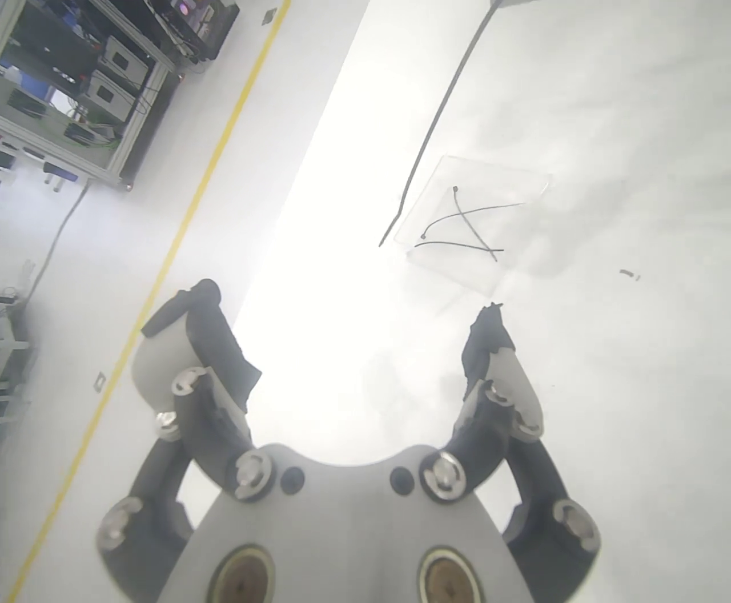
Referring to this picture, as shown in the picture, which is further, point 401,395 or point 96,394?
point 96,394

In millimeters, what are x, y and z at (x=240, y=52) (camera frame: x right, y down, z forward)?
(-912, -2014, 2081)

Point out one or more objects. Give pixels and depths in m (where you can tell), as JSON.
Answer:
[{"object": "tie", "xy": [464, 214]}, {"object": "clear shallow tray", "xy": [514, 182]}, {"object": "small dark scrap", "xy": [630, 274], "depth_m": 0.191}]

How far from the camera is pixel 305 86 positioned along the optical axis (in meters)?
1.554

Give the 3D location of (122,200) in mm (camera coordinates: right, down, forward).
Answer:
(-2209, -956, 2454)

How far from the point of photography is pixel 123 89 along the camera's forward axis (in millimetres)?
2281

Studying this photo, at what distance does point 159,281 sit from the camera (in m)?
1.825

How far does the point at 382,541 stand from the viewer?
0.163ft

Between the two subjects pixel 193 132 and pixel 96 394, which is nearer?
pixel 96 394

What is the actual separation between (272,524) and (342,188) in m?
0.360

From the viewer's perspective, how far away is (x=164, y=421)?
0.255 feet

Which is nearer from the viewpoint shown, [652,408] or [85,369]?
[652,408]

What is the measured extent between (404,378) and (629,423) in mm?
158

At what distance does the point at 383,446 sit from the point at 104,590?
7.374 feet

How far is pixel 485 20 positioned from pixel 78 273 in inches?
142.67

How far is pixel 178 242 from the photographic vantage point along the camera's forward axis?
1.825 meters

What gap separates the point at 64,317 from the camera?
2400 millimetres

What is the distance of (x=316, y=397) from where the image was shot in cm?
29.4
